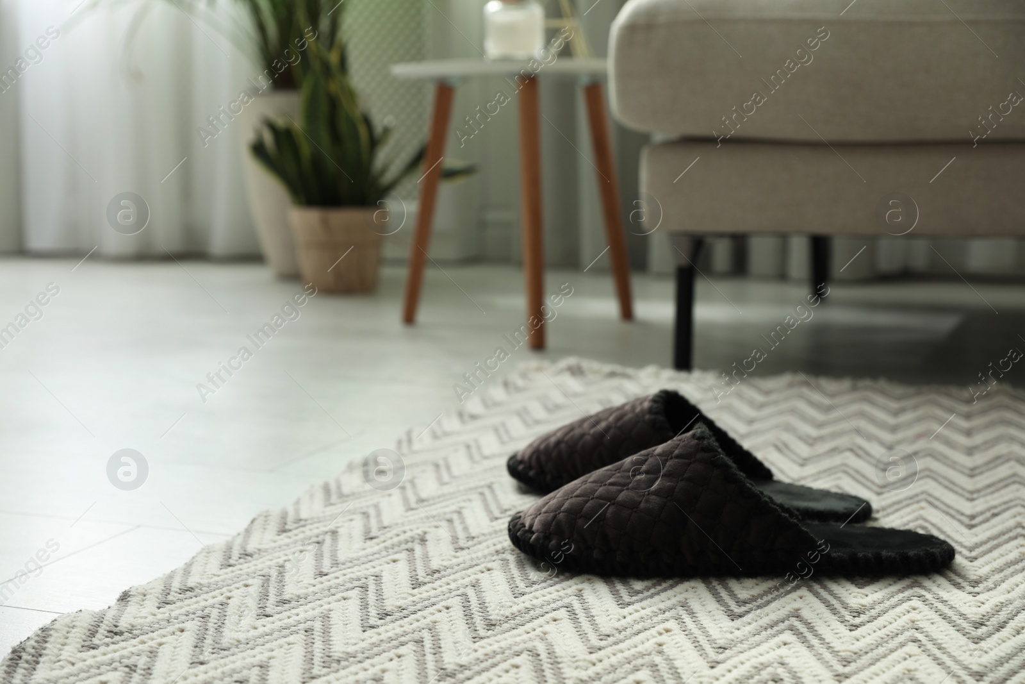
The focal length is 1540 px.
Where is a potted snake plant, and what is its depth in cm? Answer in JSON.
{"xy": [332, 176], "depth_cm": 305.2}
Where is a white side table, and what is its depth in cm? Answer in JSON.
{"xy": [527, 170], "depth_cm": 243.1}
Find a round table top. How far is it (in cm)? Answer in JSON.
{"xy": [496, 68], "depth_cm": 242.1}
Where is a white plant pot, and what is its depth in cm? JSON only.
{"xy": [270, 186], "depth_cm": 326.5}
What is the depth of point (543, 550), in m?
1.581
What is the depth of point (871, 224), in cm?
213.9
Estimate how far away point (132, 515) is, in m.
1.708
